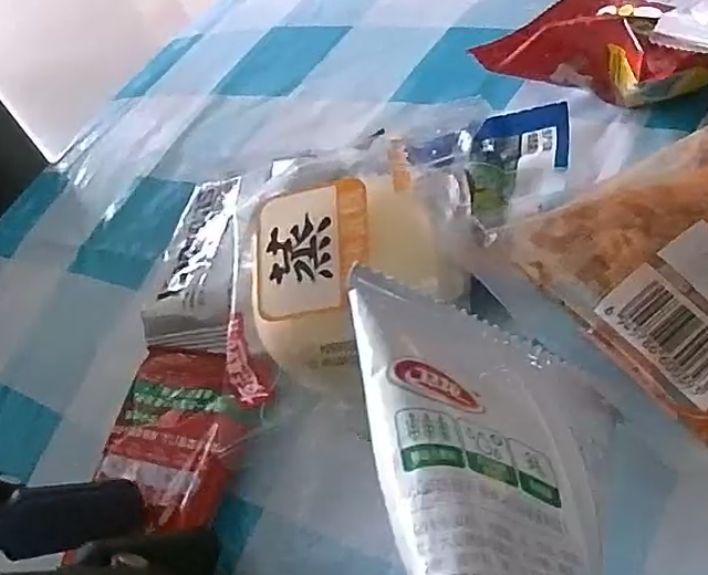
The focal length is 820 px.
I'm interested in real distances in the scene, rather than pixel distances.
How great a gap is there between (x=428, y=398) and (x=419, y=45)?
266mm

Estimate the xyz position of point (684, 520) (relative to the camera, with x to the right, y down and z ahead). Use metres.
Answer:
(0.078, 0.055, 0.180)

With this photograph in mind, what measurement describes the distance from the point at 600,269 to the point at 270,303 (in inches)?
3.31

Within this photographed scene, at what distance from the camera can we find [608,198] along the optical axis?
20.7 centimetres

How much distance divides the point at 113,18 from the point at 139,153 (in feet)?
3.95

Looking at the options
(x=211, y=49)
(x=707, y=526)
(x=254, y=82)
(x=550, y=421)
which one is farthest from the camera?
(x=211, y=49)

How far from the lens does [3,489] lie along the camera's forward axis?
0.644 feet

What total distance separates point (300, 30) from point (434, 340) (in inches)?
12.34

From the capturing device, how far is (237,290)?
0.24m

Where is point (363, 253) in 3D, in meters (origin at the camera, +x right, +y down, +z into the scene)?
(0.002, -0.009, 0.211)

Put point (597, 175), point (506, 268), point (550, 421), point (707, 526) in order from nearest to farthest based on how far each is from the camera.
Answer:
point (550, 421) < point (707, 526) < point (506, 268) < point (597, 175)

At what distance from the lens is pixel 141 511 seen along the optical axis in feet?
0.76

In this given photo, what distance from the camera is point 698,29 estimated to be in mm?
220

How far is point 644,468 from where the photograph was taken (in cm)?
19.2

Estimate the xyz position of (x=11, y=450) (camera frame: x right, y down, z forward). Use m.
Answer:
(-0.137, 0.058, 0.304)

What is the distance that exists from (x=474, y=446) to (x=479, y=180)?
0.15m

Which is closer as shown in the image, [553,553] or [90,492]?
[553,553]

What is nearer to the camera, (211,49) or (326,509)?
(326,509)

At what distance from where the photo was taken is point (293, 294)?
0.21 m

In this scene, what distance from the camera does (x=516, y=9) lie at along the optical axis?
13.94 inches

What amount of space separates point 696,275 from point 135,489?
165 mm

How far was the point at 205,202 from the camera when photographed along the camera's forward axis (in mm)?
310

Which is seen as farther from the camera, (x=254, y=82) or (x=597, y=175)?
(x=254, y=82)
